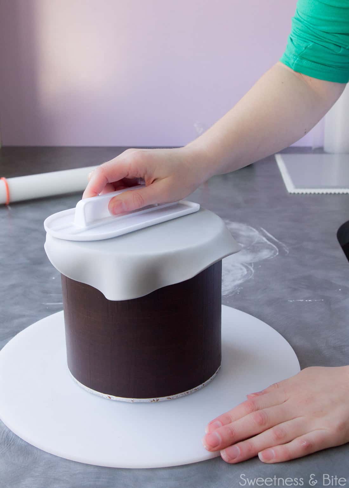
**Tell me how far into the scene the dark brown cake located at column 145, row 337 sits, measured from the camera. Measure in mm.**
744mm

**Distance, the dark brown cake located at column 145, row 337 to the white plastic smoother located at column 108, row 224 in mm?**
113mm

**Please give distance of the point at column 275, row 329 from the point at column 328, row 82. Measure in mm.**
294mm

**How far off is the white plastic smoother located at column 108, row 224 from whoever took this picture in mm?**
763mm

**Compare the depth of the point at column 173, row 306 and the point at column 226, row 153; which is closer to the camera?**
the point at column 173, row 306

